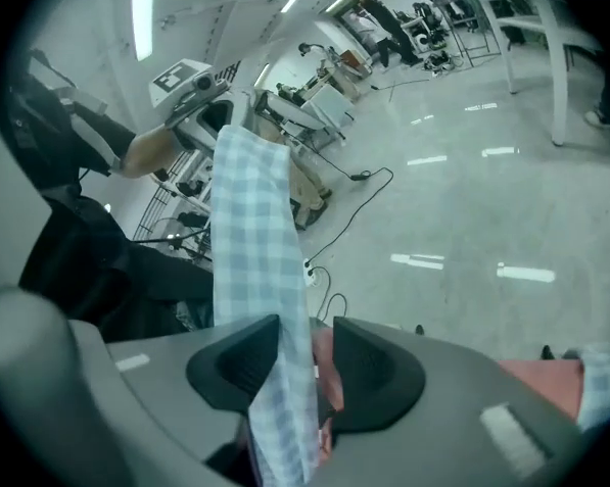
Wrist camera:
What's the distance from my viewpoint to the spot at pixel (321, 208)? 1355 millimeters
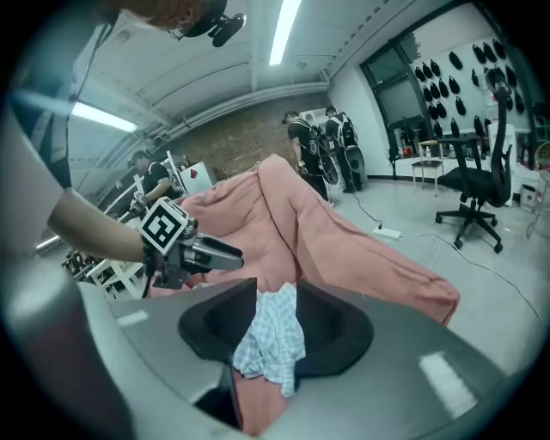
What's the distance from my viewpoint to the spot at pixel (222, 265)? 210 millimeters
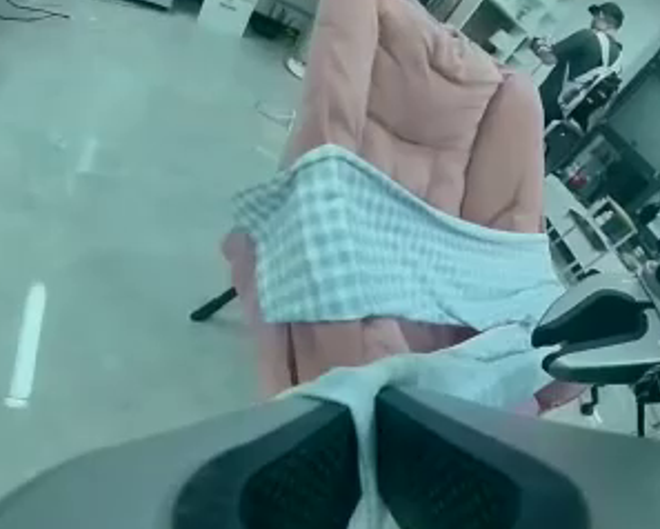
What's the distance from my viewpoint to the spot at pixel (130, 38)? 1450 millimeters
